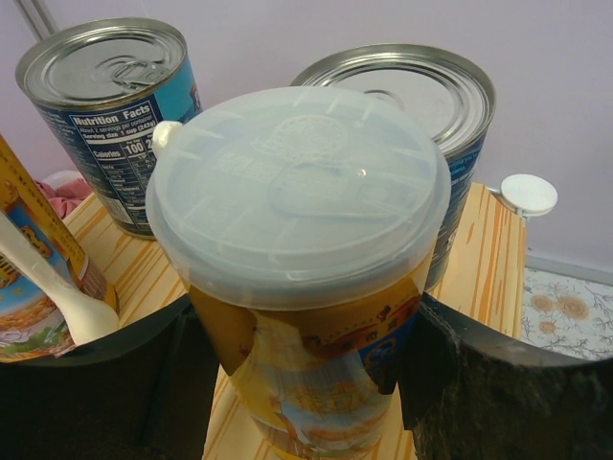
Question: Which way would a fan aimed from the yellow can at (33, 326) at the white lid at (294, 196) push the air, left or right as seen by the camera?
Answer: right

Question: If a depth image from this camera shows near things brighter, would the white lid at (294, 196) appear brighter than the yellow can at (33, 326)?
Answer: yes

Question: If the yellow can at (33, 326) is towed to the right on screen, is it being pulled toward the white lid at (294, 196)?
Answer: yes

